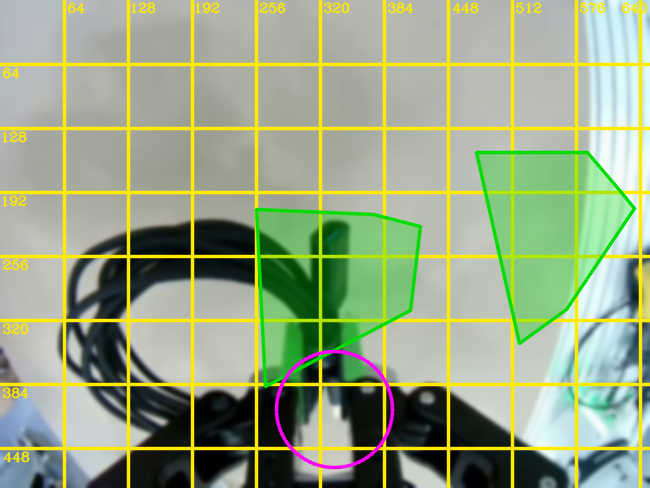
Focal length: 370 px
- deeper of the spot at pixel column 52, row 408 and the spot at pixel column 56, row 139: the spot at pixel column 52, row 408
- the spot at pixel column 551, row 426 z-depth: 53 cm
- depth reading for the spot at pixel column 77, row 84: 20 cm
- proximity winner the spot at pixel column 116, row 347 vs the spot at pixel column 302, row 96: the spot at pixel column 116, row 347
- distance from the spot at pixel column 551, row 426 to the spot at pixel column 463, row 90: 62 cm
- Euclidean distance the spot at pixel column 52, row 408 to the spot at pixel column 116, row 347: 35 cm
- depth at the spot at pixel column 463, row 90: 21 cm
